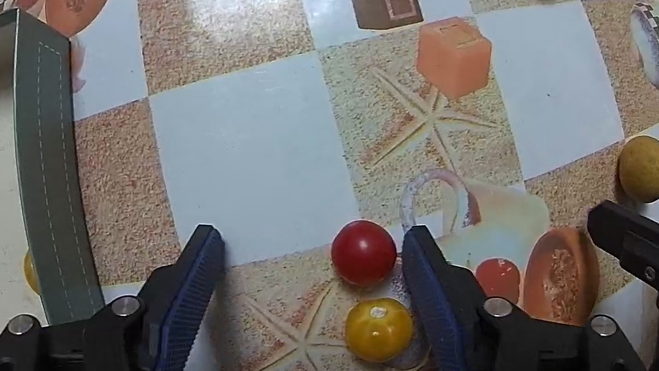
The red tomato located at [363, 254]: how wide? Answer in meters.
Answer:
0.02 meters.
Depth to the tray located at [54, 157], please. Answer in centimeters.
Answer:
11 centimeters.
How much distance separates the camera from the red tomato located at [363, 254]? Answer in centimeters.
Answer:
11 centimeters.
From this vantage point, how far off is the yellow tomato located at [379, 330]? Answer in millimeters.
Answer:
104 millimeters.
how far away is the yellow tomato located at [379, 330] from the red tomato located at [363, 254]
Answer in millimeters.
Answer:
26 millimeters.
